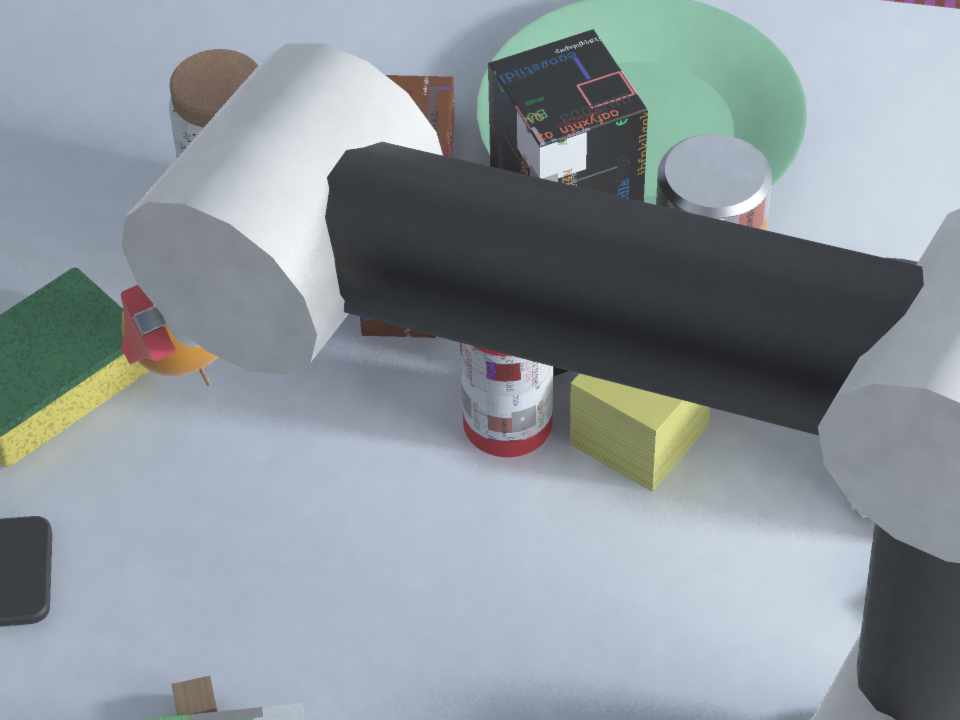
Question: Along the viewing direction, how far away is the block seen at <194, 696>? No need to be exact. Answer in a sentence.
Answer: The estimated depth of the block seen at <194, 696> from the camera is 1.4 meters.

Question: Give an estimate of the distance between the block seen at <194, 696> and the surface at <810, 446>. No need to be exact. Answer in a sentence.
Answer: Taking depth into account, the block seen at <194, 696> and the surface at <810, 446> are 0.4 meters apart.

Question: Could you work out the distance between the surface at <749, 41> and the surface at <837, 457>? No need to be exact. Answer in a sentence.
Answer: From the surface at <749, 41> to the surface at <837, 457> it is 0.7 meters.

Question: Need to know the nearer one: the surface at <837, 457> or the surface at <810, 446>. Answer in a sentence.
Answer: Of the surface at <837, 457> and the surface at <810, 446>, nearest the camera position is the surface at <837, 457>.

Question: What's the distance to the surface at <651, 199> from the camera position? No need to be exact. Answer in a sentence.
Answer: The z-distance from the camera to the surface at <651, 199> is 1.6 meters.

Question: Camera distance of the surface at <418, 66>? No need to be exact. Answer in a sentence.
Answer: The distance between the lens and the surface at <418, 66> is 1.7 meters.

